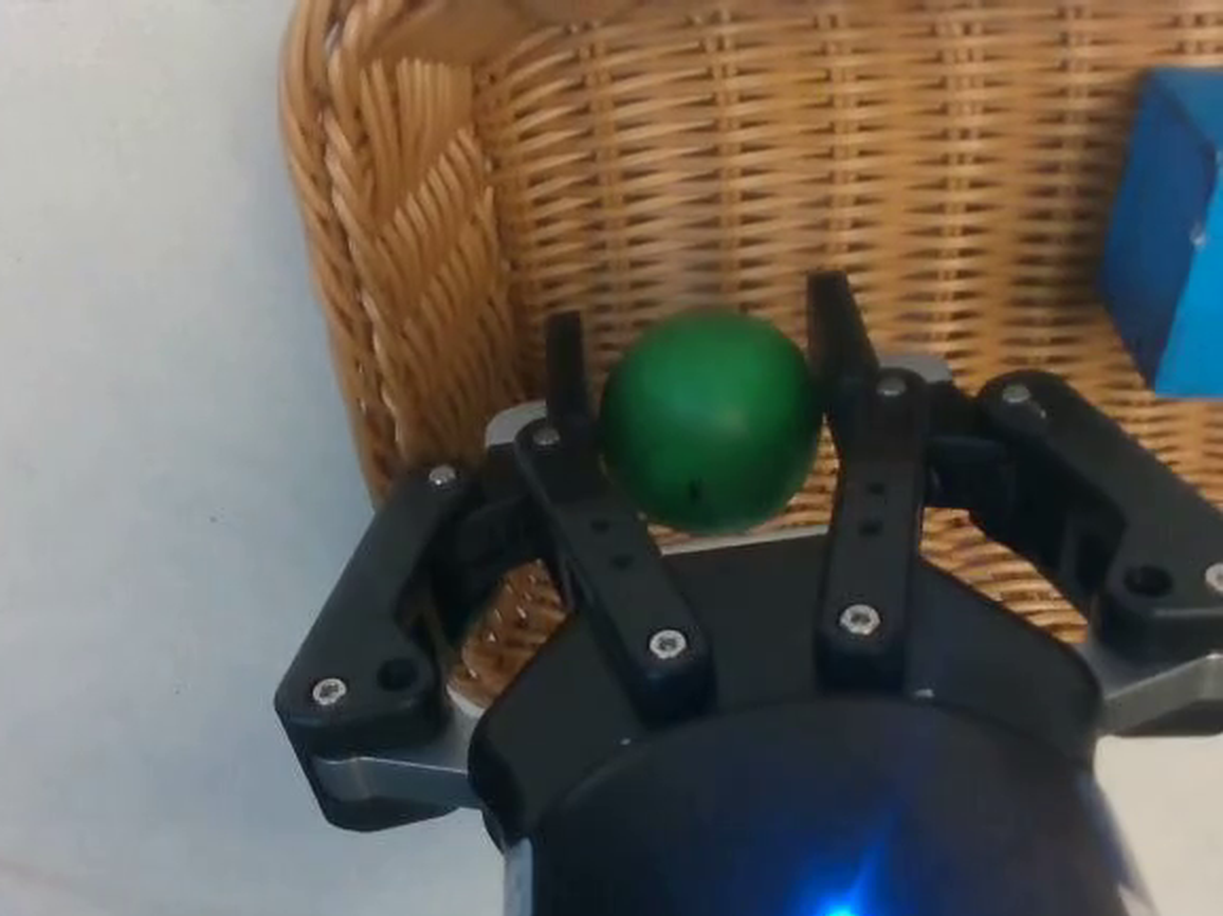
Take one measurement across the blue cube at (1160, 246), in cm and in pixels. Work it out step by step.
Physical span: about 6.8 cm
Edge pixels: (1160, 68), (1160, 396)
Span in pixels = 396 - 68 = 328 px
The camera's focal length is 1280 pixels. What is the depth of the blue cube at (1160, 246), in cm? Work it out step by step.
Depth = focal length * physical span / span in pixels = 1280 * 6.8 / 328 = 26.5 cm
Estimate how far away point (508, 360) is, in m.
0.314
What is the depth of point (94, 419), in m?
0.358
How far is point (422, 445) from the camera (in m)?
0.278
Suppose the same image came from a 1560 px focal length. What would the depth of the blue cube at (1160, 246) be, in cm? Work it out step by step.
Depth = focal length * physical span / span in pixels = 1560 * 6.8 / 328 = 32.3 cm
